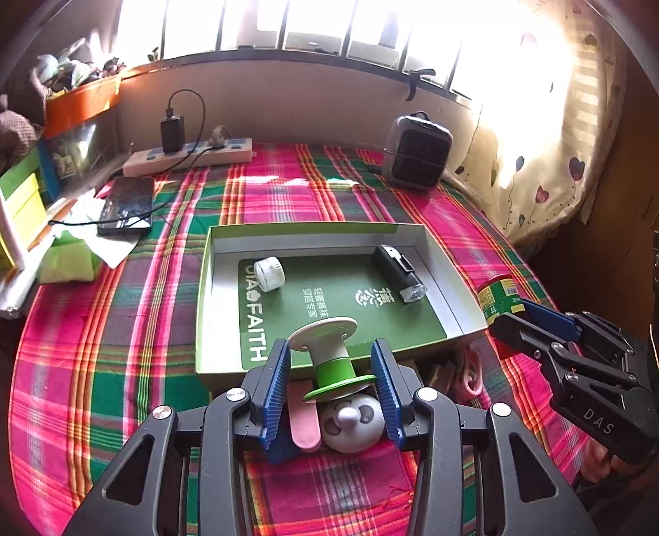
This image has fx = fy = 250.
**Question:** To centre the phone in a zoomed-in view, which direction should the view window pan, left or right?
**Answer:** left

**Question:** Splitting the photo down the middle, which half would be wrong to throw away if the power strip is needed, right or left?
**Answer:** left

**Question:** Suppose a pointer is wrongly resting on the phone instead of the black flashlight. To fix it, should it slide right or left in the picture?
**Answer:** right

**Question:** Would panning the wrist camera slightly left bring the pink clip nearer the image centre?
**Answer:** no

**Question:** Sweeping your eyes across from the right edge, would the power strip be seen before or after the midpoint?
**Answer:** after

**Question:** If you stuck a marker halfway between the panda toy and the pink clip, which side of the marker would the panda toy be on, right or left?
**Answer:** left

